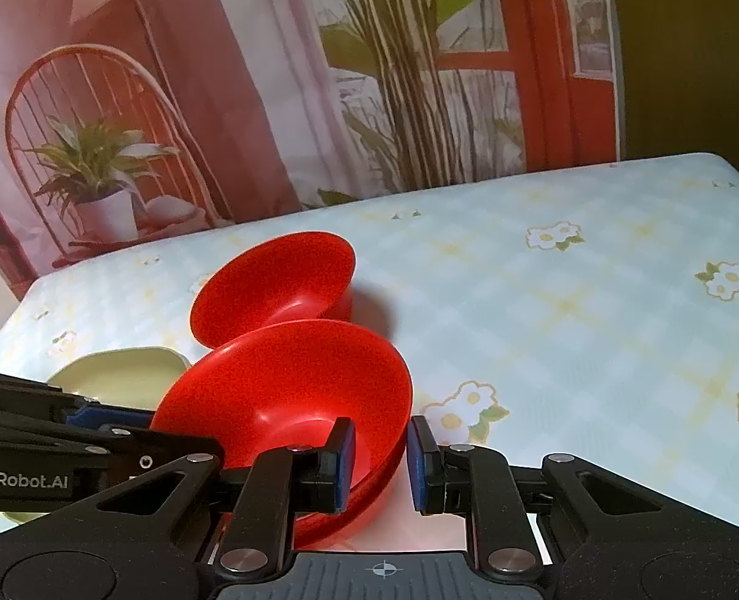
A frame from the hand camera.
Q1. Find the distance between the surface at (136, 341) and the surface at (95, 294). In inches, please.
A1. Roughly 6.9 inches in a straight line.

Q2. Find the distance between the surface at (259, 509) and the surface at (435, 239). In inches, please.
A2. Roughly 12.9 inches in a straight line.

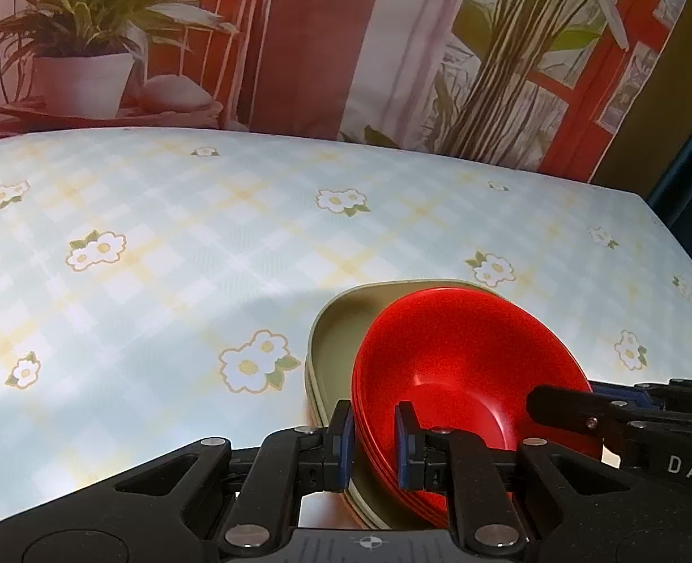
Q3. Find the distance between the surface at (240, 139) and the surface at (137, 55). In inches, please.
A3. Roughly 6.5 inches in a straight line.

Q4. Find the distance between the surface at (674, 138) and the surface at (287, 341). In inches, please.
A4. Roughly 27.5 inches in a straight line.

